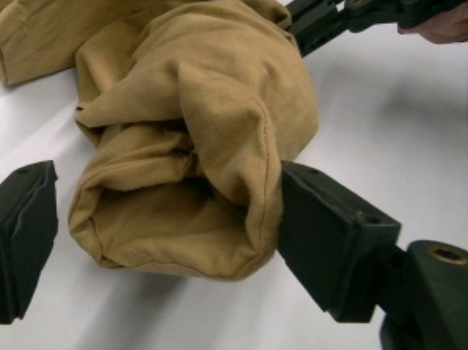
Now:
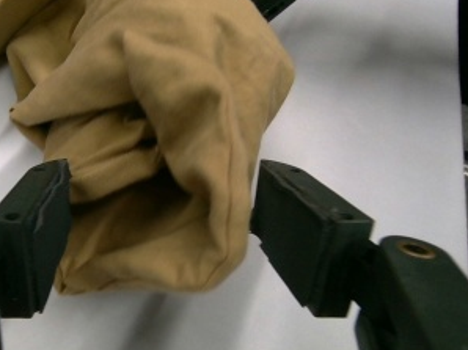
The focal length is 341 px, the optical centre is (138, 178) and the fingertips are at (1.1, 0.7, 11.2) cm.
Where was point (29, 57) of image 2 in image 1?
[95, 65]
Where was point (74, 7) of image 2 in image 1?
[139, 25]
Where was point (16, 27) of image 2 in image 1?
[82, 36]
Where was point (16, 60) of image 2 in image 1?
[83, 66]
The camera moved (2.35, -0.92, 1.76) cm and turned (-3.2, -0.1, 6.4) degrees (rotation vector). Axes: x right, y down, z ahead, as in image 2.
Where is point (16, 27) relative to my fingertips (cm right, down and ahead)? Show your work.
Same point in image 1: (82, 36)
Lens distortion: small
Without the rotation = (82, 36) rotated by (3.2, 0.1, -6.4) degrees = (64, 21)
Parallax in x = 64 - 16 = 48 px
Pixels from centre = 64 - 138 = -74 px
Depth = (focal length * move right - pixels from centre * move ahead) / parallax = (341 * 2.35 - (-74) * 1.76) / 48 = (801.35 - (-130.24)) / 48 = 931.59 / 48 = 19.4 cm
Right of the camera = (x - centre x) * depth / focal length = (16 - 138) * 19.4 / 341 = -6.9 cm
Down from the camera = (y - centre y) * depth / focal length = (27 - 178) * 19.4 / 341 = -8.6 cm
From the fingertips = (right, down, depth) - fingertips = (-6.9, -8.6, 19.4) - (1.1, 0.7, 11.2) = (-8.0, -9.3, 8.2) cm
Between the fingers? no
